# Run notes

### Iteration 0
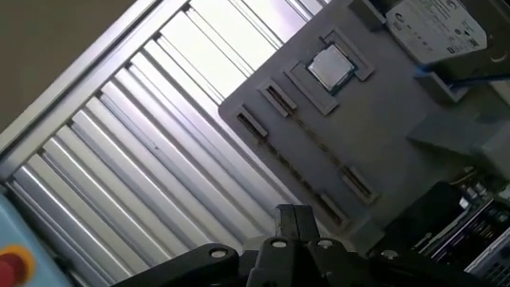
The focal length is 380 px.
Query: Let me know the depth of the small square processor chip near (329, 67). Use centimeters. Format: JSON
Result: {"answer_cm": 34.5}

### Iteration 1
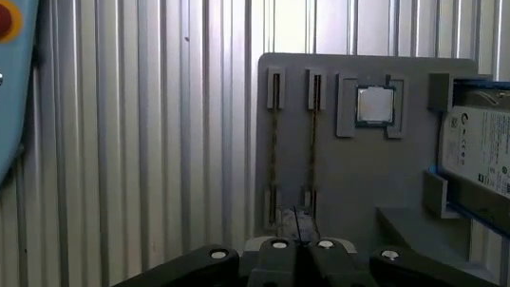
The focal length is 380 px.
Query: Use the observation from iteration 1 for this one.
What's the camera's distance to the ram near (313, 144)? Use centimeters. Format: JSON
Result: {"answer_cm": 34.7}
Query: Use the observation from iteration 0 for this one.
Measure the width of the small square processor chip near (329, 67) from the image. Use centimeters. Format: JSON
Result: {"answer_cm": 3.5}
